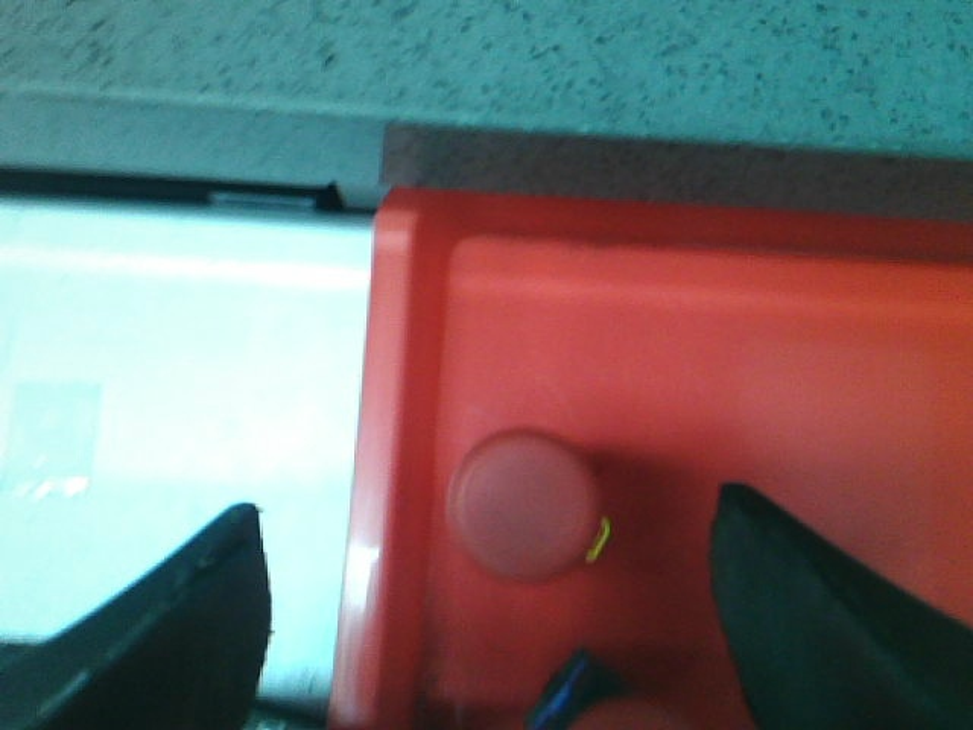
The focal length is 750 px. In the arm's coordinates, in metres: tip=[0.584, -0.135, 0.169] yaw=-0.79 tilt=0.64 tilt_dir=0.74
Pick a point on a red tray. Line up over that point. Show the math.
Red tray: pixel (785, 353)
Where the gripper would land: (492, 558)
Error right in the image ~ 0.109 m
Error up in the image ~ 0.070 m
Image right, in the arm's axes = (cos(yaw), sin(yaw)) = (cos(-0.79), sin(-0.79)) = (0.704, -0.710)
Image up, in the arm's axes = (-sin(yaw), cos(yaw)) = (0.710, 0.704)
Move = error right * image right + error up * image up = 0.109 * (0.704, -0.710) + 0.070 * (0.710, 0.704) = (0.126, -0.028) m
New position = tip + move = (0.584, -0.135) + (0.126, -0.028) = (0.710, -0.163) m
Length of the move = sqrt(0.126**2 + (-0.028)**2) = 0.129 m
Already lined up (within 0.02 m)? 0.129 >= 0.02, so no
